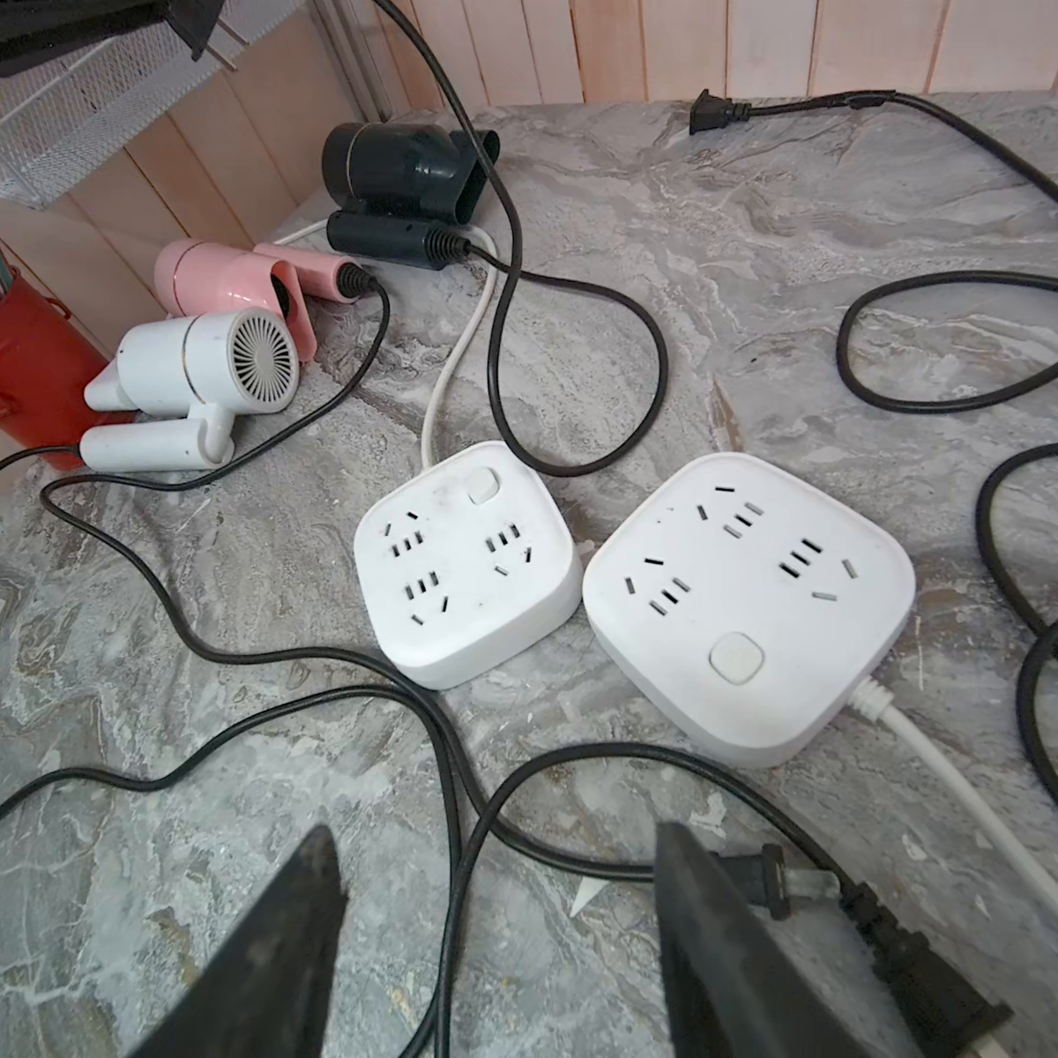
Question: Width of the white square power strip at pixel (749, 592) please. In cm, please.
Answer: 10.0

Question: At what distance from the camera does the black plug at pixel (949, 1016) appear? In cm, please.
Answer: 15.3

Question: Please tell me the depth of the white square power strip at pixel (749, 592) as seen from the camera. In cm, please.
Answer: 21.9

Question: Tell me the distance from the viewpoint to the red bucket. In cm, please.
Answer: 41.9

